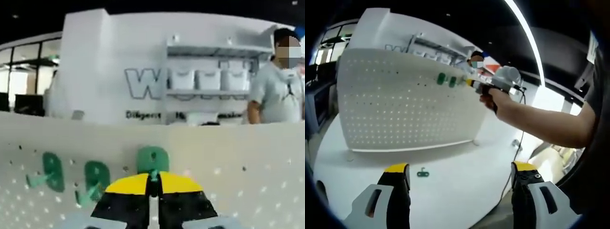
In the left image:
- depth of the green hook at (152, 159)
Report lengths in mm.
- Approximately 136 mm.
- How far into the scene is point (52, 49), counting from the camera in mm?
- The depth is 3213 mm.
- For point (157, 39) and point (154, 214), whose distance to the camera is larger?
- My answer is point (157, 39).
- At what distance from the camera does the upright pegboard at (258, 176) appear in mm?
- About 136 mm.
- what is distance between point (157, 39) and the upright pegboard at (258, 176)
Report lengths in mm.
- Best guess: 2716 mm.
- Which is nearer to the camera, would you say: point (205, 53) or point (62, 161)?
- Pretty sure it's point (62, 161).
- Next, the distance between the green hook at (152, 159) and point (205, 53). Report lengths in mm.
- Best guess: 2378 mm.
- What's the as-the-crow-flies distance from point (62, 161) to point (158, 227) in mm?
- Approximately 113 mm.
